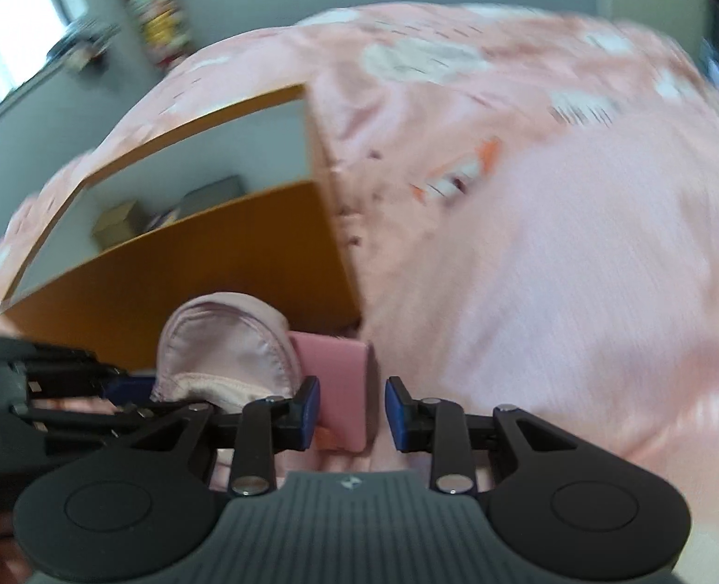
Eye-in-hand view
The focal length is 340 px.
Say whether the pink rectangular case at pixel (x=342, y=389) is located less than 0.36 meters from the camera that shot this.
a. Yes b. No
a
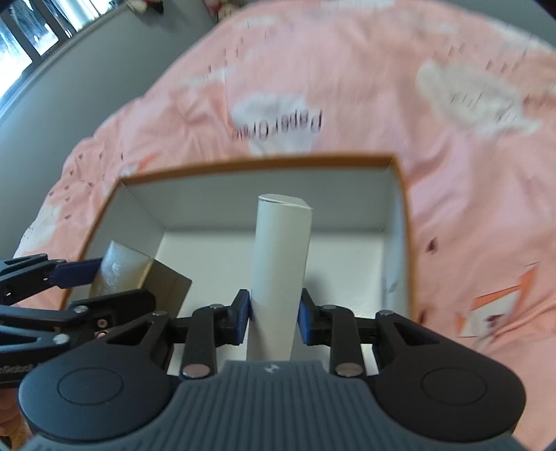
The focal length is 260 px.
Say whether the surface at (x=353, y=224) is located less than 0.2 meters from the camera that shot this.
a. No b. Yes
a
